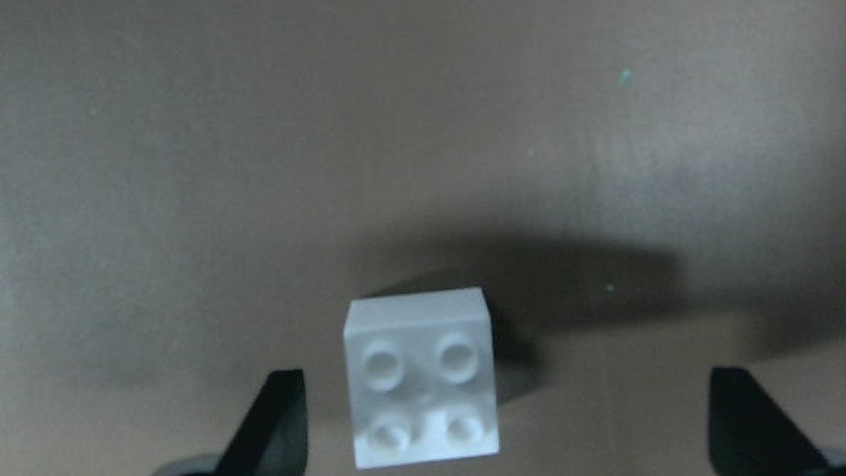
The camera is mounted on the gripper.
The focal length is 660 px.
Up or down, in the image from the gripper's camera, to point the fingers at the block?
Up
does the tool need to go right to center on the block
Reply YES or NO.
NO
